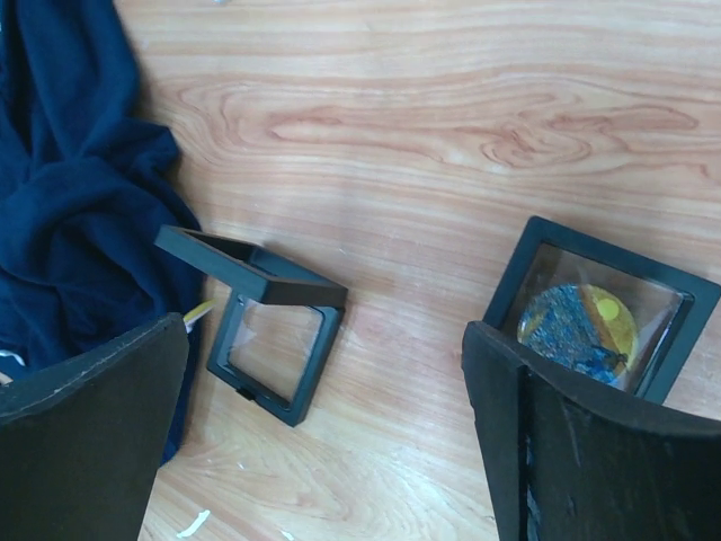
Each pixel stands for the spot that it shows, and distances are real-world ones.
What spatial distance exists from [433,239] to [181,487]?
8.71 inches

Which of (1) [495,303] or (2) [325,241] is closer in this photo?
(1) [495,303]

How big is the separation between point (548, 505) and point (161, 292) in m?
0.240

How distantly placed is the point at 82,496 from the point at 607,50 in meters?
0.237

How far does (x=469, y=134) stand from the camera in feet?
0.753

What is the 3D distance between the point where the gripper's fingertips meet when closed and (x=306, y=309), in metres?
0.118

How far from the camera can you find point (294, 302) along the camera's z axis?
20.8 centimetres

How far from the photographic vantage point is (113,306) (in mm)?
294

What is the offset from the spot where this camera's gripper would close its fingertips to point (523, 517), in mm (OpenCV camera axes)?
(45, 33, -51)

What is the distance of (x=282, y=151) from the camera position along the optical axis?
0.911 ft

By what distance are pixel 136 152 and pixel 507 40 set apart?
0.231 metres

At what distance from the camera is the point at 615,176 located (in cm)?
20.2

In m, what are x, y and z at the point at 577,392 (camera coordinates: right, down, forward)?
(0.038, 0.022, 0.087)

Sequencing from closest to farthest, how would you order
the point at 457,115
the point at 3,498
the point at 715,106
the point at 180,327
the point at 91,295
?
1. the point at 3,498
2. the point at 180,327
3. the point at 715,106
4. the point at 457,115
5. the point at 91,295

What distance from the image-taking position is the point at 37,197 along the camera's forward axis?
0.795 ft

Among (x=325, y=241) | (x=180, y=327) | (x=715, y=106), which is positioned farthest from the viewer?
(x=325, y=241)

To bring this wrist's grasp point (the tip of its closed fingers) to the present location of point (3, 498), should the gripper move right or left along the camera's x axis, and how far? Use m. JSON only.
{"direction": "left", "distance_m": 0.040}

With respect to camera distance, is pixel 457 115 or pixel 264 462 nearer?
pixel 457 115

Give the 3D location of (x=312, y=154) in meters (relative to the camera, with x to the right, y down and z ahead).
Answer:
(-0.027, -0.064, 0.268)

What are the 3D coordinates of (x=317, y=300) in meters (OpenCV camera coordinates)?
(-0.020, 0.014, 0.224)

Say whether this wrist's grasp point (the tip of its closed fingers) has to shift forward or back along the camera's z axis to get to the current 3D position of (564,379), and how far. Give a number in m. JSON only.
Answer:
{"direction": "back", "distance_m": 0.054}

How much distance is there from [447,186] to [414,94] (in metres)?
0.051

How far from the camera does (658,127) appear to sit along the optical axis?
0.643 feet

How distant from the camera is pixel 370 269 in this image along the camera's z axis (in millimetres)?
249

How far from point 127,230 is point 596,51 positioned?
9.87 inches

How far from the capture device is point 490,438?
12.0 cm

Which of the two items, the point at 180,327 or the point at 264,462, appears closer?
the point at 180,327
